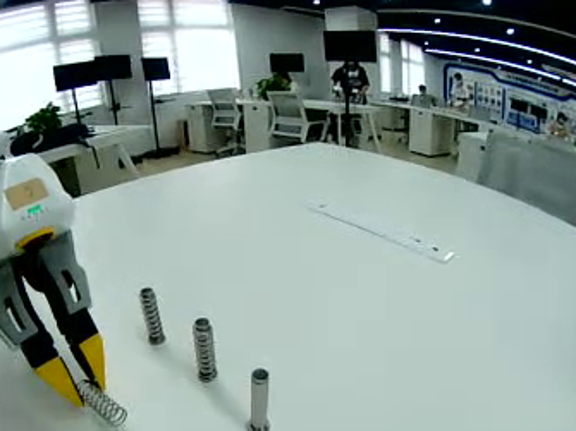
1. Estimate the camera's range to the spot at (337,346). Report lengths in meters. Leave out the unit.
0.334
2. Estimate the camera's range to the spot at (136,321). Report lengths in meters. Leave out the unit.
0.352
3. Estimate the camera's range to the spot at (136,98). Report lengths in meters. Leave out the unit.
4.541
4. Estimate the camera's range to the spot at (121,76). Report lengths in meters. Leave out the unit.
4.124
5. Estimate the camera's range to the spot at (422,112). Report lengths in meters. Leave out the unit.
5.284
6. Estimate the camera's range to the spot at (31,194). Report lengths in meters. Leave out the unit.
0.174
